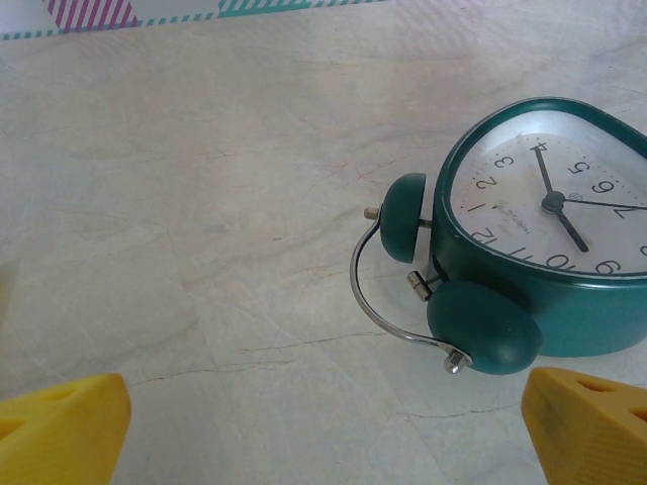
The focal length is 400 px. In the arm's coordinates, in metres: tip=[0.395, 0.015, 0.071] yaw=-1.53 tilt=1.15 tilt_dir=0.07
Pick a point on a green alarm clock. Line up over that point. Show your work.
Green alarm clock: pixel (546, 244)
Where the gripper would land: (335, 450)
Offset right in the image ≈ 0.068 m
Offset up in the image ≈ 0.045 m
Image right, in the arm's axes = (cos(yaw), sin(yaw)) = (cos(-1.53), sin(-1.53)) = (0.041, -0.999)
Image up, in the arm's axes = (-sin(yaw), cos(yaw)) = (0.999, 0.041)
Move = offset right × image right + offset up × image up = 0.068 × (0.041, -0.999) + 0.045 × (0.999, 0.041) = (0.048, -0.066) m
New position = tip + move = (0.395, 0.015) + (0.048, -0.066) = (0.443, -0.051) m
Length of the move = √(0.048² + (-0.066)²) = 0.082 m
Lined up before the move (within 0.02 m)? 0.082 ≥ 0.02, so no
